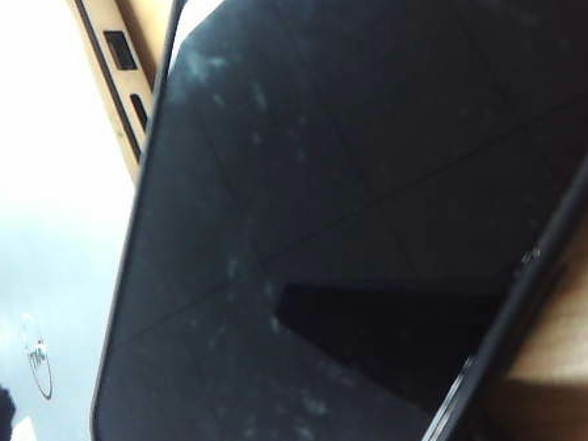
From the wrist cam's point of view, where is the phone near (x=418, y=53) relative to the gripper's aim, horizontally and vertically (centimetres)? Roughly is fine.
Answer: Approximately 3 cm to the right and 5 cm up.
